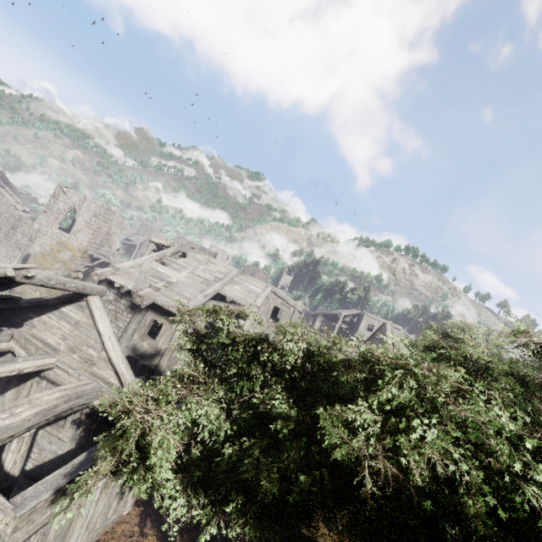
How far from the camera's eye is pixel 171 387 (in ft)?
19.4

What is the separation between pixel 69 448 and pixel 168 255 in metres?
10.9

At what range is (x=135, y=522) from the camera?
896cm

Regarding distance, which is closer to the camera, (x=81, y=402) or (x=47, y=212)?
(x=81, y=402)

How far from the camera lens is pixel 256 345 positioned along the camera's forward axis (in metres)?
6.33

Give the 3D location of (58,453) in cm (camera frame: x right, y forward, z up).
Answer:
(-752, 960, -647)

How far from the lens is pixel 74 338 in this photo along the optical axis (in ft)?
32.6

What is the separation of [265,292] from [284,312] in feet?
6.31

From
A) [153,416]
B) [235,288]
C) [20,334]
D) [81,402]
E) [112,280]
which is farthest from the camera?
[235,288]

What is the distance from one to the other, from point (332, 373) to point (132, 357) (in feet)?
39.0

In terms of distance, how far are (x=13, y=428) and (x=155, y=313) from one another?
22.8 feet

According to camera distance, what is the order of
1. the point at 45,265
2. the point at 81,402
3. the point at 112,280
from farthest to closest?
1. the point at 45,265
2. the point at 112,280
3. the point at 81,402

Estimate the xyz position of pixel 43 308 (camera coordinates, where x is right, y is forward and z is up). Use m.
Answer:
(-8.70, 10.37, -1.44)

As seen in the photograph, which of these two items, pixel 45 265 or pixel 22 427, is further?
pixel 45 265

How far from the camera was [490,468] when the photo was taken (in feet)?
11.3

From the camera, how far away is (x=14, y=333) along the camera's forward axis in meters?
10.2

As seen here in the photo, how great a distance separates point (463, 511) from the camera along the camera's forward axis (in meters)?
3.10

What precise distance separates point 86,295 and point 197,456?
7.31 metres

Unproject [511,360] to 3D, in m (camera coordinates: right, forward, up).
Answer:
(4.55, 5.11, -1.69)

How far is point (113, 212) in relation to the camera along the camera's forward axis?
28.8 metres

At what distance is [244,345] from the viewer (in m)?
6.49

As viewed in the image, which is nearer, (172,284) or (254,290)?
(172,284)

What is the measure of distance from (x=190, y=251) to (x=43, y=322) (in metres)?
9.50
